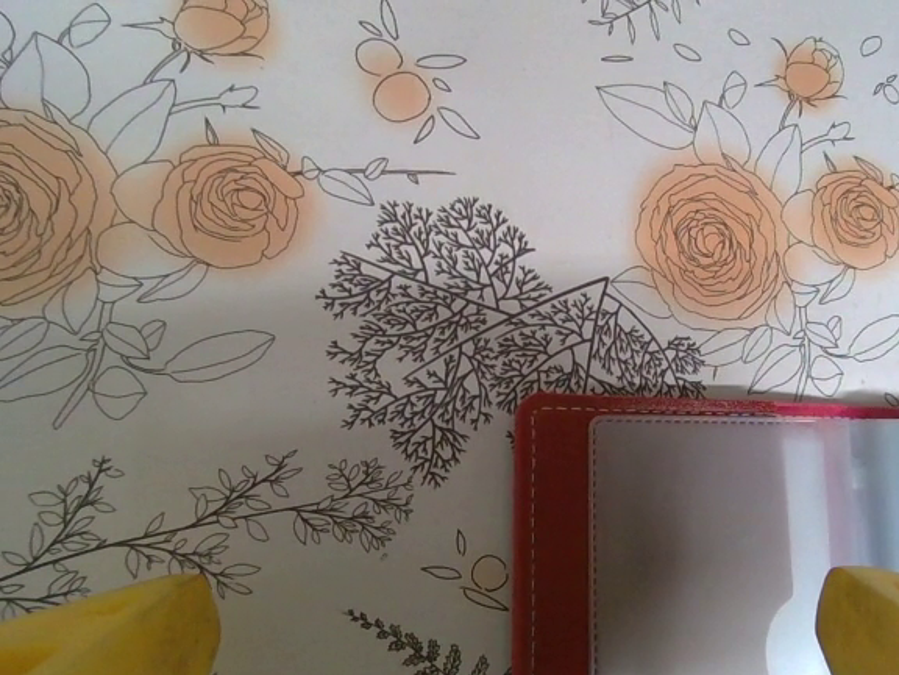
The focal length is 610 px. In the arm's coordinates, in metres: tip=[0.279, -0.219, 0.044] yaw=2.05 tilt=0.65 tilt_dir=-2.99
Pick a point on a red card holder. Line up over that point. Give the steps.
Red card holder: at (553, 585)
Going straight down, the gripper lands at: (480, 569)
Offset right in the image ≈ 0.014 m
Offset up in the image ≈ -0.003 m
Image right, in the arm's axes = (cos(yaw), sin(yaw)) = (cos(2.05), sin(2.05)) = (-0.461, 0.887)
Image up, in the arm's axes = (-sin(yaw), cos(yaw)) = (-0.887, -0.461)
Move = offset right × image right + offset up × image up = 0.014 × (-0.461, 0.887) + (-0.003) × (-0.887, -0.461) = (-0.004, 0.014) m
Target = tip + move = (0.279, -0.219) + (-0.004, 0.014) = (0.275, -0.205) m
Distance to move = √((-0.004)² + 0.014²) = 0.015 m
Lined up already (within 0.02 m)? 0.015 < 0.02, so yes
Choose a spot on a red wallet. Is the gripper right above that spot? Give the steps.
Red wallet: at (820, 446)
Going straight down, the gripper lands at: (480, 569)
Offset right in the image ≈ 0.080 m
Offset up in the image ≈ 0.025 m
Image right, in the arm's axes = (cos(yaw), sin(yaw)) = (cos(2.05), sin(2.05)) = (-0.461, 0.887)
Image up, in the arm's axes = (-sin(yaw), cos(yaw)) = (-0.887, -0.461)
Move = offset right × image right + offset up × image up = 0.080 × (-0.461, 0.887) + 0.025 × (-0.887, -0.461) = (-0.059, 0.059) m
Target = tip + move = (0.279, -0.219) + (-0.059, 0.059) = (0.220, -0.160) m
Distance to move = √((-0.059)² + 0.059²) = 0.083 m
Lined up (within 0.02 m)? 0.083 ≥ 0.02, so no
